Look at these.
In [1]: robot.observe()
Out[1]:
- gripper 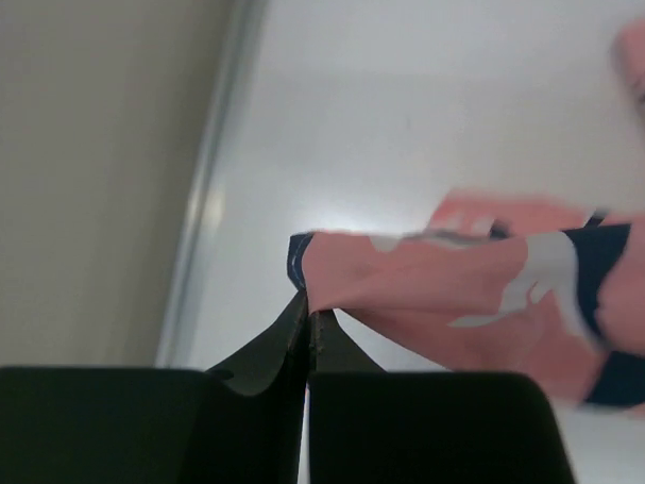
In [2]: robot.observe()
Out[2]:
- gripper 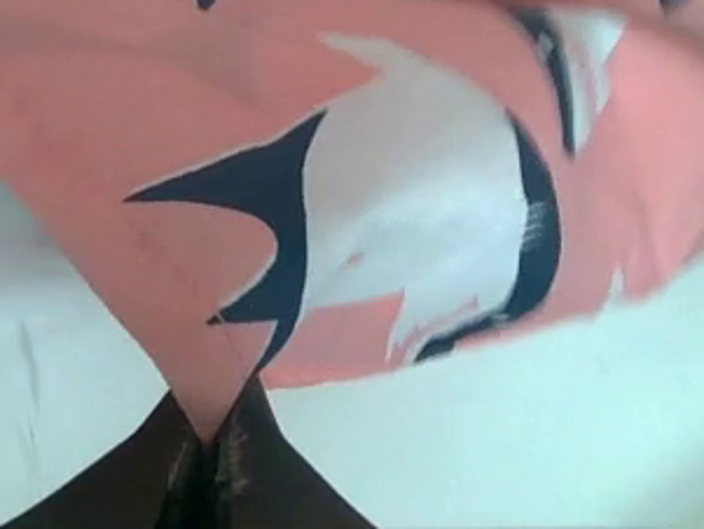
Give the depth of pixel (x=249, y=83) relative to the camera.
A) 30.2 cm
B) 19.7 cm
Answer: B
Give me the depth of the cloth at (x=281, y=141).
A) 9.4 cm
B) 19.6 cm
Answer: B
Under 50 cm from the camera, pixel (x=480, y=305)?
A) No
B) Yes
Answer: B
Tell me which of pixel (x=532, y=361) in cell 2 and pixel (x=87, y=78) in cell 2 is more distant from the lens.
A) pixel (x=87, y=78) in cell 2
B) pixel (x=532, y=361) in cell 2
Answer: B
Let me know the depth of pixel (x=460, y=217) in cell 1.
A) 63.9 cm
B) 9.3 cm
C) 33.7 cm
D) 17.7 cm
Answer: C
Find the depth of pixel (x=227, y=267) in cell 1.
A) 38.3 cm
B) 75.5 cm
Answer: A
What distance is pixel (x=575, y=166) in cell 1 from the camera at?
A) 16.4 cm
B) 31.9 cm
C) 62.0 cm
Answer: B
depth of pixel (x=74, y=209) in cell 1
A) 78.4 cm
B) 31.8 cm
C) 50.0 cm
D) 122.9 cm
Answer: B
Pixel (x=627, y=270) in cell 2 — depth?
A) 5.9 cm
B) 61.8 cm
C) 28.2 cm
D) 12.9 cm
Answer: C
